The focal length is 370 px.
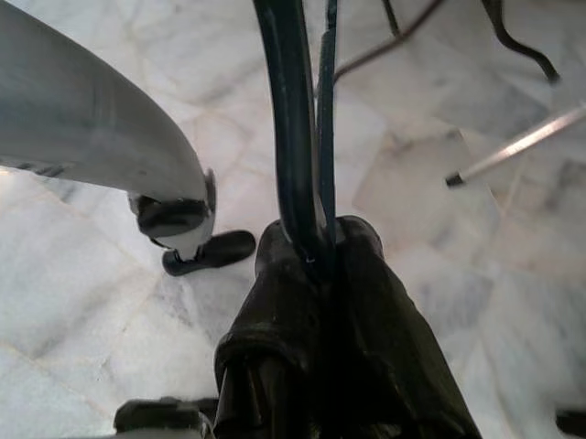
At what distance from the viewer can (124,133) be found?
11.42 inches

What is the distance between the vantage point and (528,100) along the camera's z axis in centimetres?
92.7

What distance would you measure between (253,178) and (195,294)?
0.946 ft

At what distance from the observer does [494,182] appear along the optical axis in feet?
2.776

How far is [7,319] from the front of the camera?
0.733m

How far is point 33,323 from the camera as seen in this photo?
2.394 ft

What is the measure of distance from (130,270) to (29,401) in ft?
0.939

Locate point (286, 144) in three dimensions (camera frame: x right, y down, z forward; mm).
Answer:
(-1, -12, 61)

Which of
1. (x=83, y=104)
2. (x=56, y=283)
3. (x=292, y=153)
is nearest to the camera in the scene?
(x=292, y=153)

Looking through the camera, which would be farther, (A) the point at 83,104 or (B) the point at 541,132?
(B) the point at 541,132

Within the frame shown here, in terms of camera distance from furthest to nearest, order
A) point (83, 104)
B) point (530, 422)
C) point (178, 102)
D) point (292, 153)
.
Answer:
point (178, 102) > point (530, 422) > point (83, 104) > point (292, 153)

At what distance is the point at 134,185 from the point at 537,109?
979mm

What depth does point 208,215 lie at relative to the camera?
1.544ft

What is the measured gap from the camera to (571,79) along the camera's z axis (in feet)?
3.107

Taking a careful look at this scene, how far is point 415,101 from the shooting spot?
3.053ft

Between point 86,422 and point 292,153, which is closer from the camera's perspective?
point 292,153

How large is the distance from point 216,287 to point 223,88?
0.525 metres

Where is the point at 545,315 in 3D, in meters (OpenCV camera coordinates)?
(0.498, 0.196, 0.727)

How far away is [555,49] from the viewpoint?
0.983 metres

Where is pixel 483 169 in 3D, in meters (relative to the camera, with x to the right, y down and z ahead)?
(0.411, -0.101, 0.793)

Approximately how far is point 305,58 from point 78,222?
89.5cm

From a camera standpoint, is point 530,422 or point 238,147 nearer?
point 530,422

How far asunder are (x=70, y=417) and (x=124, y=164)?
60.8 centimetres
